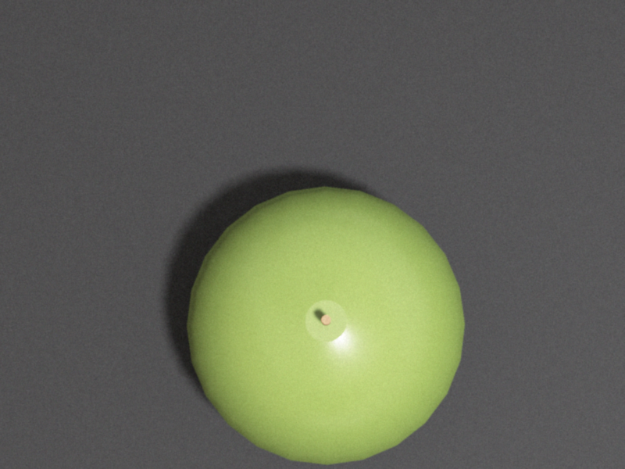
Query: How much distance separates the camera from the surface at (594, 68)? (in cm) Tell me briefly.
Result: Looking through the camera, the surface at (594, 68) is about 71.4 cm away.
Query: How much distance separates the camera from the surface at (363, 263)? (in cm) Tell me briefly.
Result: Looking through the camera, the surface at (363, 263) is about 64.1 cm away.
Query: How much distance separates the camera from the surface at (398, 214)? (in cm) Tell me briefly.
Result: Looking through the camera, the surface at (398, 214) is about 66.0 cm away.
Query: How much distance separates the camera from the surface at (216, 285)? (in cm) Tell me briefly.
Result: Looking through the camera, the surface at (216, 285) is about 65.1 cm away.
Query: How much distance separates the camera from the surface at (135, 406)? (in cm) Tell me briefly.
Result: Looking through the camera, the surface at (135, 406) is about 70.7 cm away.
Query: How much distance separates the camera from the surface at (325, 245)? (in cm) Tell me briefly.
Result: Looking through the camera, the surface at (325, 245) is about 64.2 cm away.
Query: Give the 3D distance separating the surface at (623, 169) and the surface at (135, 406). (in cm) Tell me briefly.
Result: The surface at (623, 169) and the surface at (135, 406) sit about 16.4 cm from each other.
